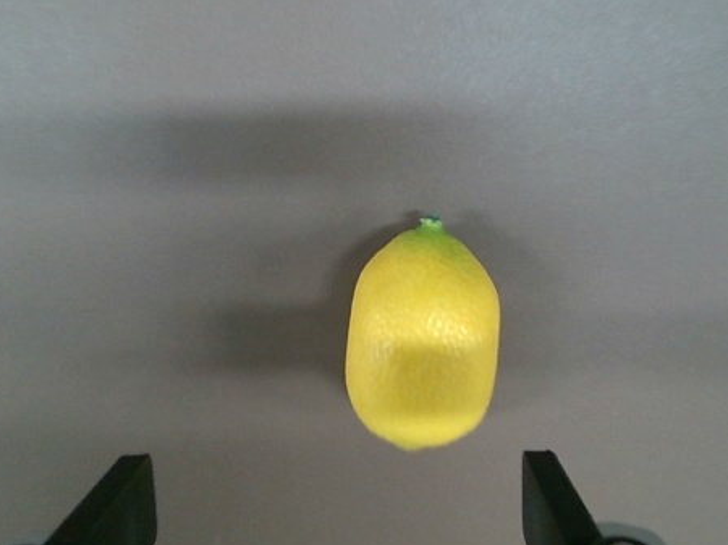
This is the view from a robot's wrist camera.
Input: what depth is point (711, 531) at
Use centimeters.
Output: 30.6 cm
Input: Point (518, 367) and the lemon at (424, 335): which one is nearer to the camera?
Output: the lemon at (424, 335)
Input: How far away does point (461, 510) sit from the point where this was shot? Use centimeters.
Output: 31.8 cm
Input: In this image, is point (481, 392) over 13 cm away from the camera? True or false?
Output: true
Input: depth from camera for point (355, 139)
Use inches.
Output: 10.7 in
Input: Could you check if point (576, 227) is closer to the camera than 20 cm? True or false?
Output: false
